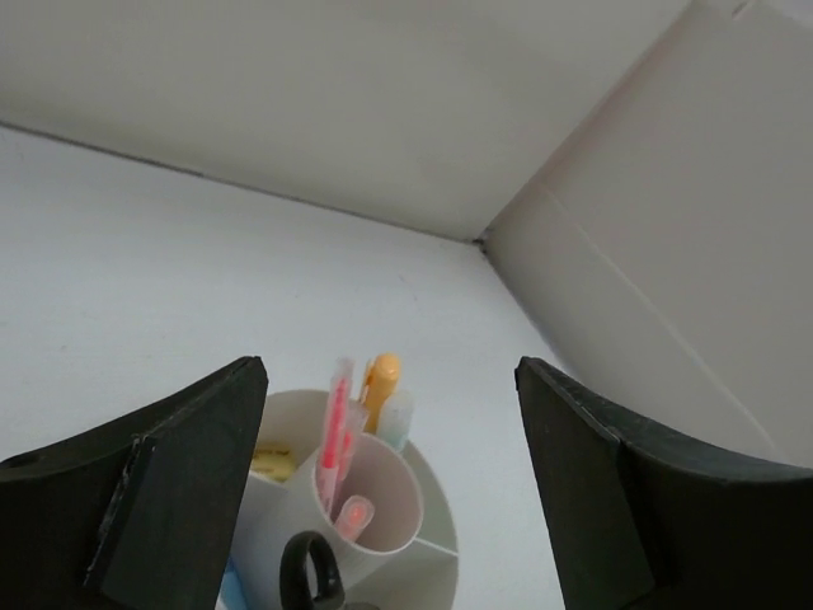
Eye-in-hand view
How far from the tips of my gripper is the organizer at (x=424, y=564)? Reply in plain English.
Answer:
I'd put it at 6.9 in.
